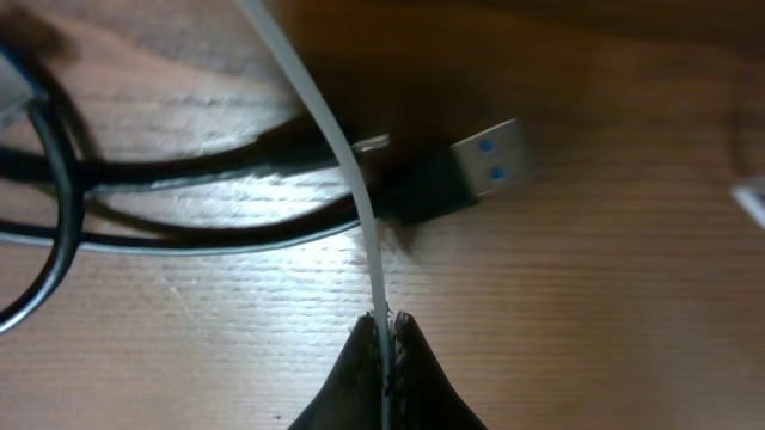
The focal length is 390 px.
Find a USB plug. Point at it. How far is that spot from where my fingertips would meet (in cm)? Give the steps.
Where the fingertips would meet: at (377, 355), depth ≈ 9.5 cm
USB plug: at (434, 186), depth ≈ 8.8 cm
Ahead = object depth − fingertip depth = 8.8 − 9.5 = -0.7 cm
Right of the fingertips ≈ 1.3 cm
Down from the fingertips ≈ -4.1 cm
Total distance = √(ahead² + right² + down²) = √((-0.7)² + 1.3² + (-4.1)²) = 4.4 cm
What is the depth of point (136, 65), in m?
0.076
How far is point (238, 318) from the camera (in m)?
0.119
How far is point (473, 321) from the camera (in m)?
0.126
